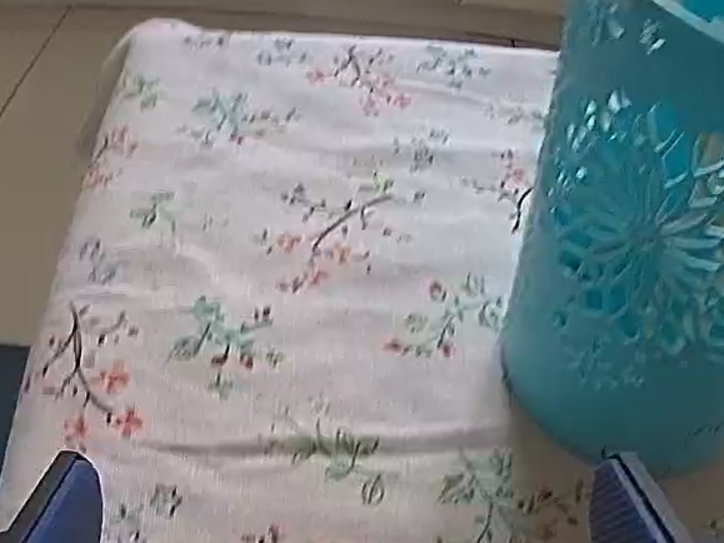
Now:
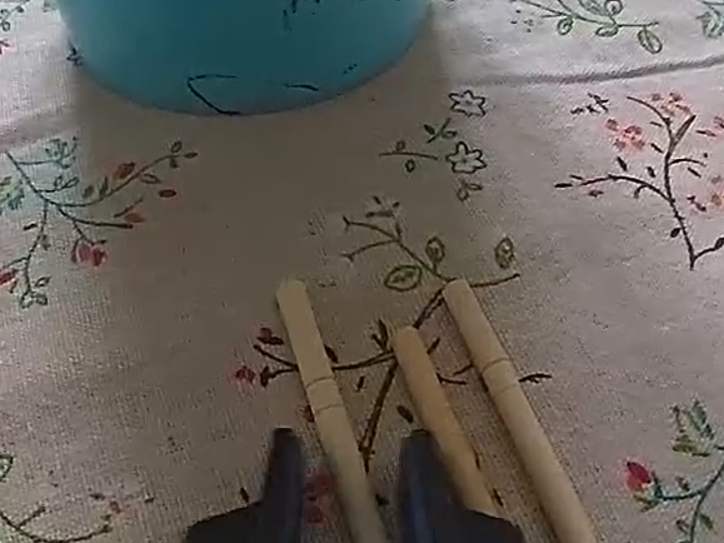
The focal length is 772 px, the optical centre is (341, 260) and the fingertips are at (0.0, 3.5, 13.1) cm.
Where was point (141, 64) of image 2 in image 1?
[575, 427]
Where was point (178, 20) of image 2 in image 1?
[623, 418]
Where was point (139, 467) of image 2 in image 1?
out of view
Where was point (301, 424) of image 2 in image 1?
out of view
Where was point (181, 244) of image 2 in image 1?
out of view
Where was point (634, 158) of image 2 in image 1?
out of view
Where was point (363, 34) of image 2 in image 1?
[715, 444]
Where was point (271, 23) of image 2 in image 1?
[679, 437]
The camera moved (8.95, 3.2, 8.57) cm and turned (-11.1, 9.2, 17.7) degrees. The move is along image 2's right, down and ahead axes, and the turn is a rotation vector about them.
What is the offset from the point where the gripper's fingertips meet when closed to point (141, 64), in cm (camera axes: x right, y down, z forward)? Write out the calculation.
In image 1: (575, 427)
Lens distortion: too large to triangulate
Depth by eye ≈ 17.0 cm
Right of the camera ≈ -4.6 cm
Down from the camera ≈ -4.5 cm
Offset = (right, down, depth) - fingertips = (-4.6, -4.5, 17.0) - (0.0, 3.5, 13.1) = (-4.6, -8.0, 3.9) cm
Between the fingers? no
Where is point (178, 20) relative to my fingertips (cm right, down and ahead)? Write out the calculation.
In image 1: (623, 418)
Lens distortion: too large to triangulate
Depth by eye ≈ 15.5 cm
Right of the camera ≈ -3.5 cm
Down from the camera ≈ -5.1 cm
Offset = (right, down, depth) - fingertips = (-3.5, -5.1, 15.5) - (0.0, 3.5, 13.1) = (-3.5, -8.6, 2.4) cm
Between the fingers? no
